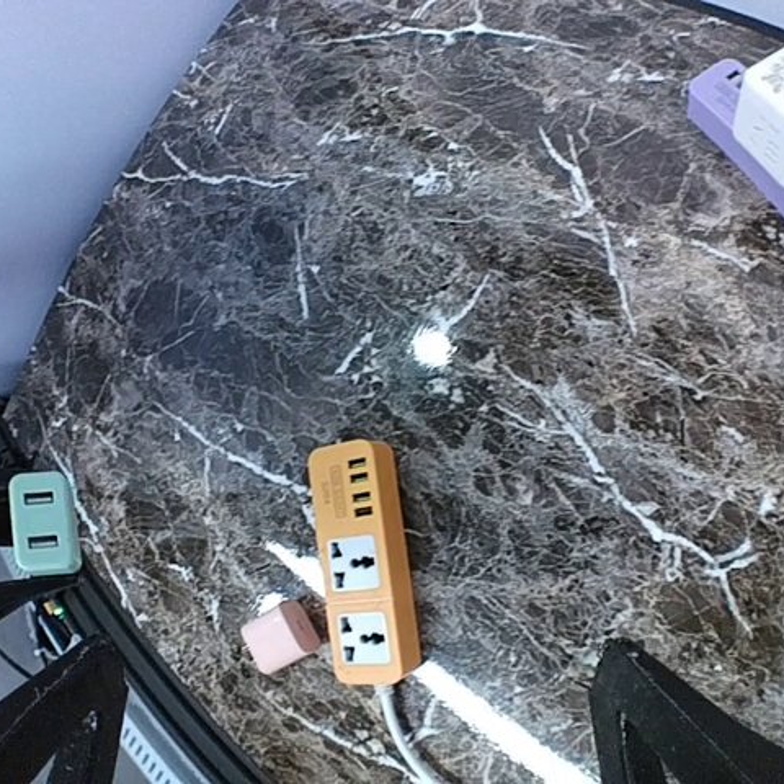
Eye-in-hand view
Input: In a frame centered on the purple power strip @ (717, 89) with image x pointing right, is the x coordinate of the plug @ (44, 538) negative or positive?
Output: negative
Input: Which side edge of the image is the plug close to, left or right?
Output: left
Input: If fog creeps into the image from the bottom edge, which of the plug or the purple power strip @ (717, 89) is swallowed first?
Output: the plug
Input: Treating the picture as a map oriented with north at the top, which is further south: the orange power strip @ (371, 613) or the purple power strip @ (717, 89)?
Output: the orange power strip
Input: Suppose the purple power strip @ (717, 89) gets flicked horizontally so it crosses the whole picture before leaving. Does it go right or left?
Output: left
Input: Suppose scene points in front of the lens get negative z values. Which object's z is the maximum of the two, the orange power strip @ (371, 613) or the plug?
Output: the plug
